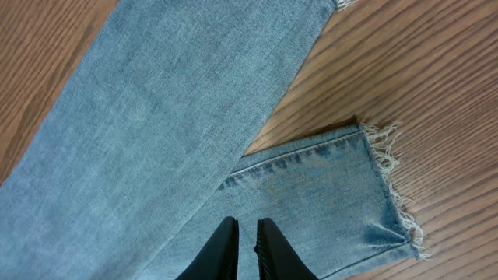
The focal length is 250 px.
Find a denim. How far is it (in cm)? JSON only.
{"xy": [184, 74], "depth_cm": 20.4}
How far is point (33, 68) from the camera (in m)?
0.23
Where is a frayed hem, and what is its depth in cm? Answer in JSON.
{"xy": [376, 134], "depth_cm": 19.3}
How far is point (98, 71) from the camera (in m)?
0.22
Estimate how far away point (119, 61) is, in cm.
21.0
